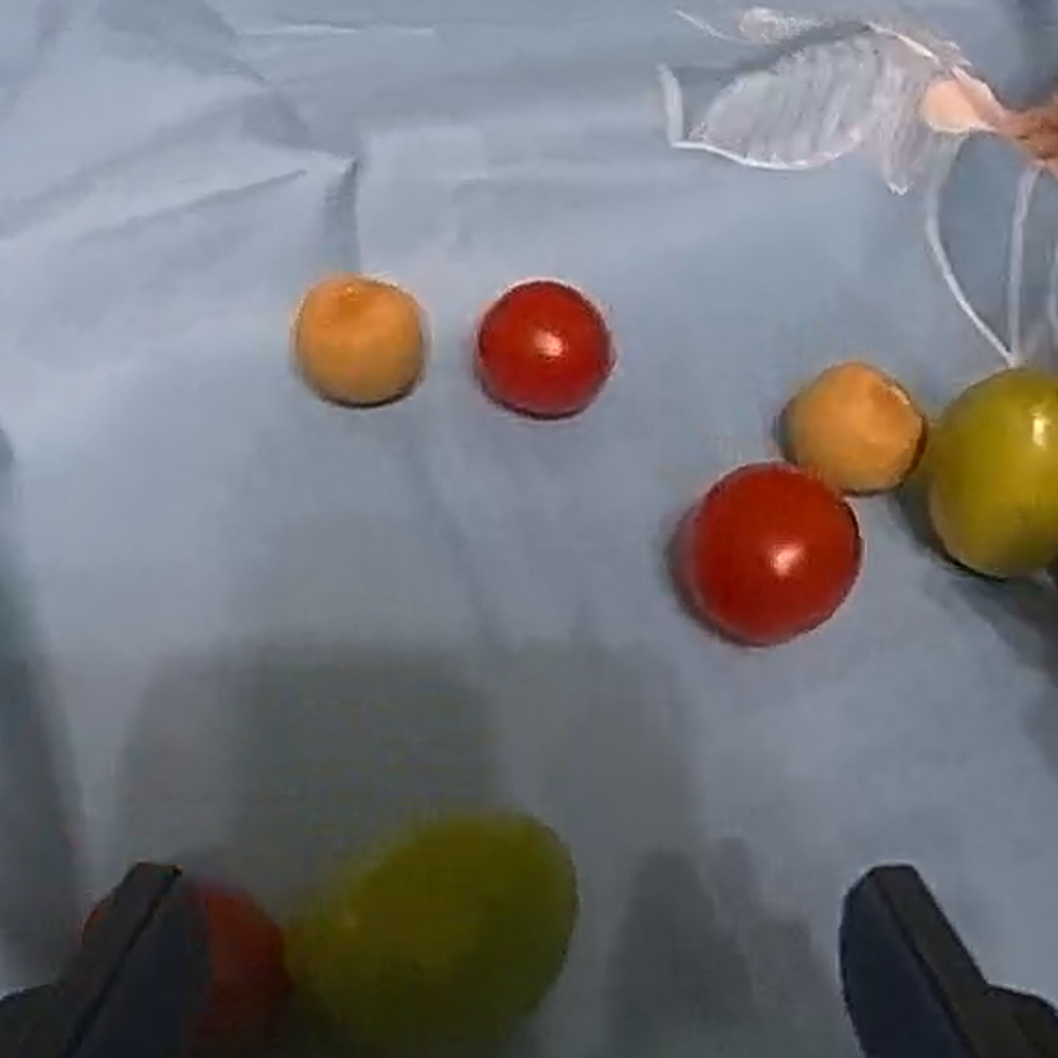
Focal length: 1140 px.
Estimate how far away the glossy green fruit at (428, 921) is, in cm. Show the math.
Physical size ~ 3.0 cm
Edges: (370, 854), (521, 1030)
Size in pixels = sqrt((521 - 370)**2 + (1030 - 854)**2) = 232 px
Distance = focal length * physical size / size in pixels = 1140 * 3.0 / 232 = 14.7 cm
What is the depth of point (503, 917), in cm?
14.1
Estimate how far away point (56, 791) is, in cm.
17.0
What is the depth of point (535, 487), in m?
0.22
